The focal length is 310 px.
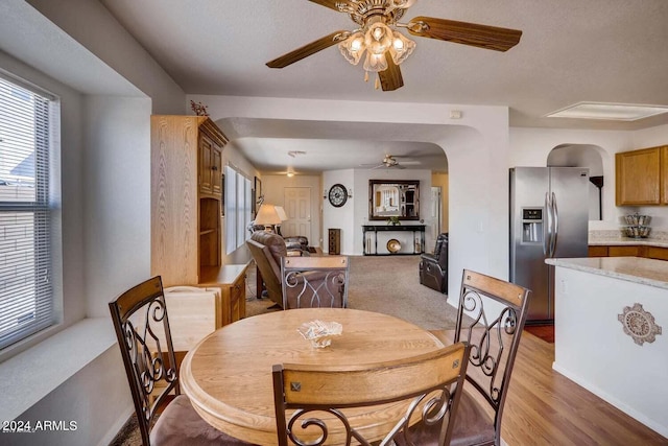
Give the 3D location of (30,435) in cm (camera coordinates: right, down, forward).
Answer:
(-127, 89, 128)

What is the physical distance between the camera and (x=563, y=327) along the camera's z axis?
2.49 meters

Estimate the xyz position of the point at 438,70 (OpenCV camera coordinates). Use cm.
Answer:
(88, -128, 257)

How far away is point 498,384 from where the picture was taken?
7.60 feet

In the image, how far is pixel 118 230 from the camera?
2.25 m

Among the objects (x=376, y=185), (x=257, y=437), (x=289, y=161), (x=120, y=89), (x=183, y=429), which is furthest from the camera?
(x=376, y=185)

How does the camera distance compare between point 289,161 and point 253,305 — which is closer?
point 253,305

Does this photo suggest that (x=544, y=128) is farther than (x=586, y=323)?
Yes

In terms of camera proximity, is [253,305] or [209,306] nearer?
[209,306]

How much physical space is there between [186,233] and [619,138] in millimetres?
5925

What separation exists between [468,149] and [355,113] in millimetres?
1647

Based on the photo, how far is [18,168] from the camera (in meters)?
1.73

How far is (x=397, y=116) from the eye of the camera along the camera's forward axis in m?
3.37

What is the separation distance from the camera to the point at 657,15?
1.82m

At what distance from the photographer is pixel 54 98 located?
6.48ft

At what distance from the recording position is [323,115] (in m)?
3.27

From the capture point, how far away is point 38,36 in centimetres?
149

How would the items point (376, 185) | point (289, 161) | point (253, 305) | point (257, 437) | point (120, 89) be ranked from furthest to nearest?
1. point (376, 185)
2. point (289, 161)
3. point (253, 305)
4. point (120, 89)
5. point (257, 437)

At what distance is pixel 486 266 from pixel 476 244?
335mm

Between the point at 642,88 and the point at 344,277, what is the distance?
3422 mm

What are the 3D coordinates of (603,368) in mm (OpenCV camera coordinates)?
(1892, 1017, 2146)

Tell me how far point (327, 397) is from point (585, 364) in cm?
264

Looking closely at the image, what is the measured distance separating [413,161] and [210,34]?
6.22 metres
